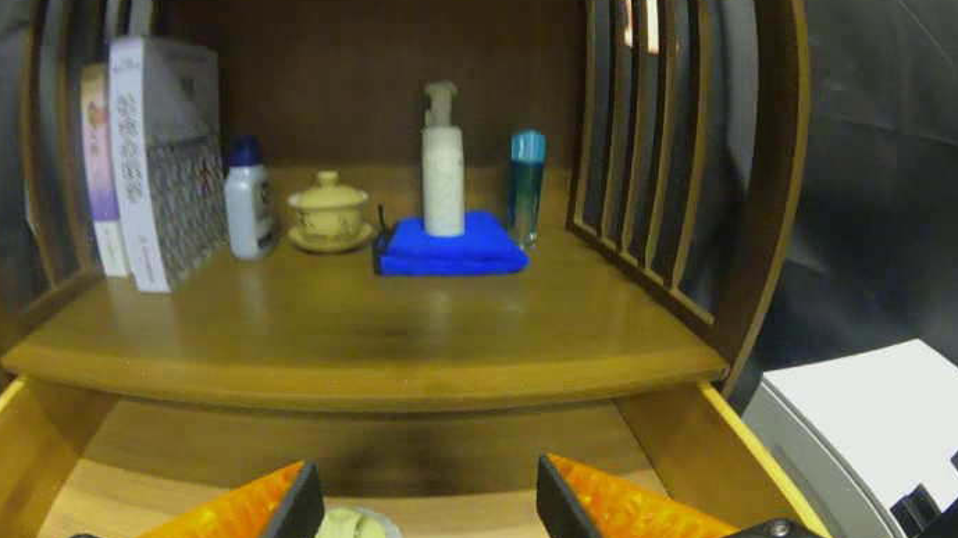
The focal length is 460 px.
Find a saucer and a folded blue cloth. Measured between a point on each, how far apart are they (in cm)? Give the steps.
Saucer: at (328, 248), depth ≈ 43.5 cm
Folded blue cloth: at (451, 250), depth ≈ 40.2 cm
Gap across the image ≈ 11.6 cm
Depth gap = 43.5 − 40.2 = 3.3 cm
Distance = √(gap across the image² + depth gap²) = √(11.6² + 3.3²) = 12.1 cm
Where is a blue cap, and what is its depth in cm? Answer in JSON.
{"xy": [246, 152], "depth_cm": 39.0}
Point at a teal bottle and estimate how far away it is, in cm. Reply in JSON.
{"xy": [529, 182], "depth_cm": 44.1}
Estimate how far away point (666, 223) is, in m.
0.35
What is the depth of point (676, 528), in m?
0.08
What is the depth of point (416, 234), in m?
0.45
